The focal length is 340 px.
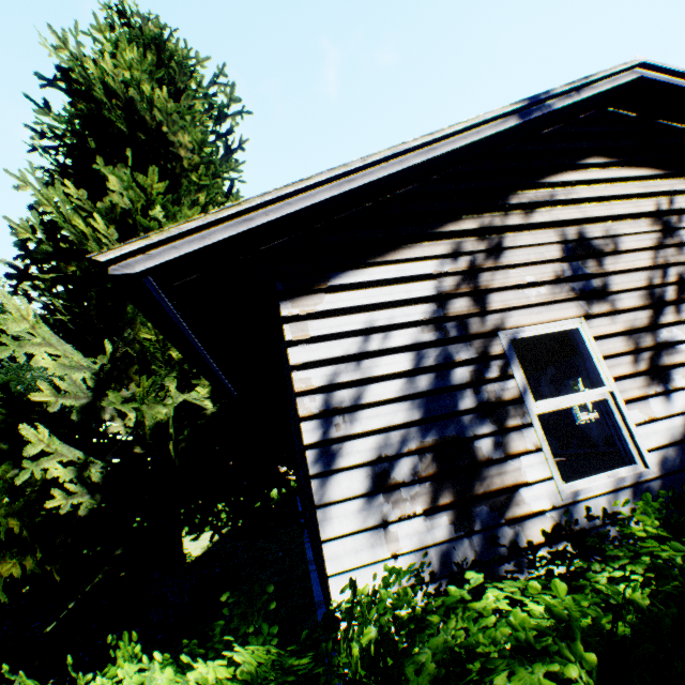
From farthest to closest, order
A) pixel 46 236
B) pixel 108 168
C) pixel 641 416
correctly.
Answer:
pixel 108 168 → pixel 46 236 → pixel 641 416

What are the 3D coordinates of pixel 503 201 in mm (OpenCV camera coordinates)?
(1927, -1684, 4098)

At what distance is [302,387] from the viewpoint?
3.00 metres

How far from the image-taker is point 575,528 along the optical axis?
2906 millimetres

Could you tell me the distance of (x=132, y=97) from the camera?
31.7 ft

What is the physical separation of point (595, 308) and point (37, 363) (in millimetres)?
8298

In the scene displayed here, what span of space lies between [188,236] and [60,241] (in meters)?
7.11

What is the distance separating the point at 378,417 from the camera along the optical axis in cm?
300

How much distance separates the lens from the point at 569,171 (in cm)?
444

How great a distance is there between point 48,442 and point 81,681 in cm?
534

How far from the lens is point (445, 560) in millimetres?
2686

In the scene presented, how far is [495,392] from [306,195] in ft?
8.25

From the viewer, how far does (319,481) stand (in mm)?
2756

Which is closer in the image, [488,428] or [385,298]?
[488,428]

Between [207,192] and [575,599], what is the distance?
11112 millimetres

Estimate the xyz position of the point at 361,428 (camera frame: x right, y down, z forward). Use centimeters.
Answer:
(16, 74, 295)

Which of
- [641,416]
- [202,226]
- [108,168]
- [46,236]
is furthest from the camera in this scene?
[108,168]

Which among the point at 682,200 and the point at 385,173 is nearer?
the point at 385,173

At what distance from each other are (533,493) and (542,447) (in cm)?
41

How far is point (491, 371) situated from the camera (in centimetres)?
330

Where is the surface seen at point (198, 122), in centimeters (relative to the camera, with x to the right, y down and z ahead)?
(-557, -850, 1324)

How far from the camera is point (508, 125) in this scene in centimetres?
379

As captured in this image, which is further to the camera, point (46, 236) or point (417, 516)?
point (46, 236)
